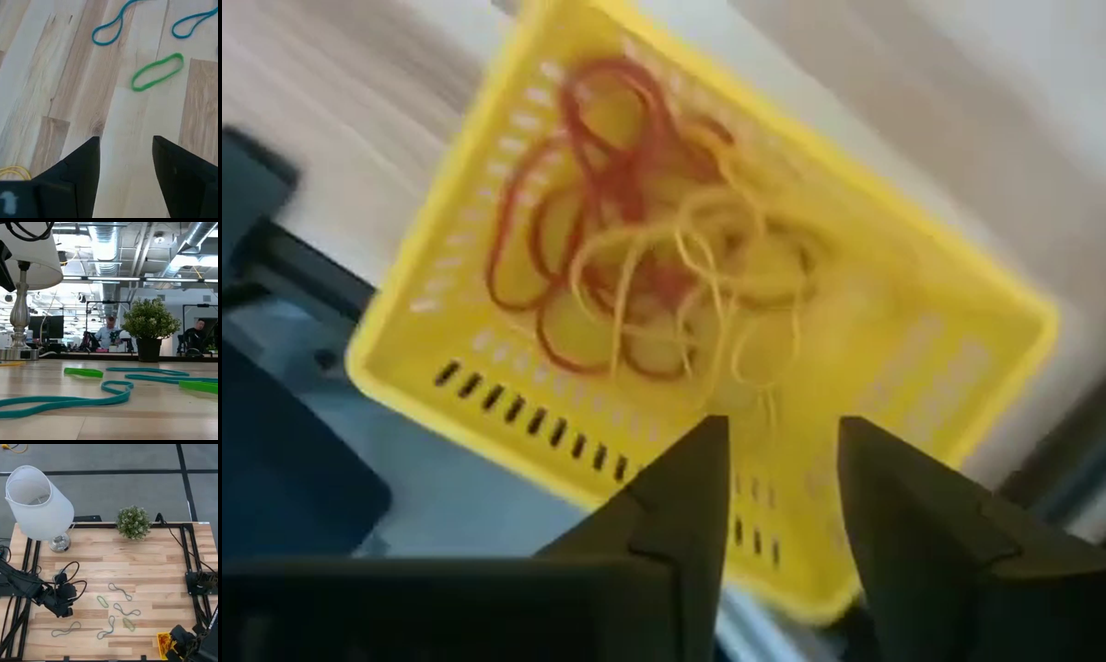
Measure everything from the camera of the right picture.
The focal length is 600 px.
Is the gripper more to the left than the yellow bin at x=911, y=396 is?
yep
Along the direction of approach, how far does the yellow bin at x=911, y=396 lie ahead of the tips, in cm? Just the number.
7.5
